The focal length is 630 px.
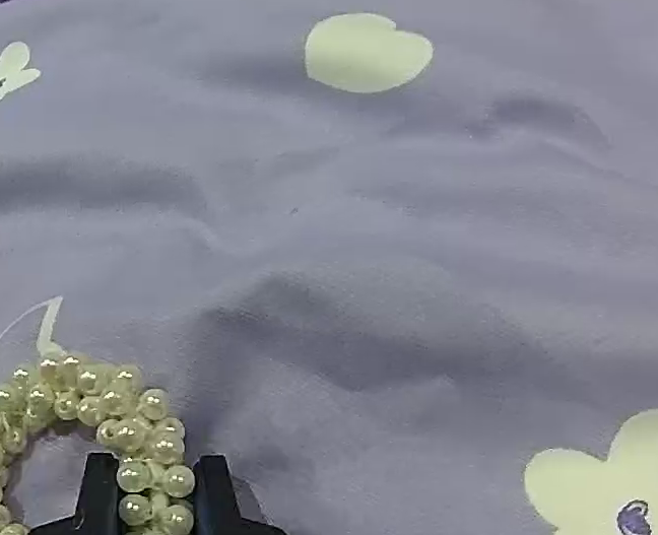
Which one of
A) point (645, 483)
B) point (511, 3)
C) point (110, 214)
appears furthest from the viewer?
point (511, 3)

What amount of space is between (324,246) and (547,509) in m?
0.07

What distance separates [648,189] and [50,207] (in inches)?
6.44

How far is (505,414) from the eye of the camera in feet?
0.37

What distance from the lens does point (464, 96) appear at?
161 millimetres

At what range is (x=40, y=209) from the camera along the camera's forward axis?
0.17 meters

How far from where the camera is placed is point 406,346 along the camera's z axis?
0.12m

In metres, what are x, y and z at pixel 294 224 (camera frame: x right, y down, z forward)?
(-0.008, -0.011, 0.157)

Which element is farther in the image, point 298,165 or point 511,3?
point 511,3

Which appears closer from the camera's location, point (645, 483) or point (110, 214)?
point (645, 483)

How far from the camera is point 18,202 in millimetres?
176

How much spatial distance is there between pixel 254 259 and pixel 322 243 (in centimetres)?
1.8

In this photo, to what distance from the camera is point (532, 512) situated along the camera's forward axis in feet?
0.33

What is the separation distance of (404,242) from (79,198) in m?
0.10

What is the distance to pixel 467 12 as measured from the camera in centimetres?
17.9

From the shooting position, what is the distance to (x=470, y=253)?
0.13 meters

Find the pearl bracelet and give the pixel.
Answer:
[66,439]

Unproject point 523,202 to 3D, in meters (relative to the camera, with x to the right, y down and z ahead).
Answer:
(0.046, -0.015, 0.139)
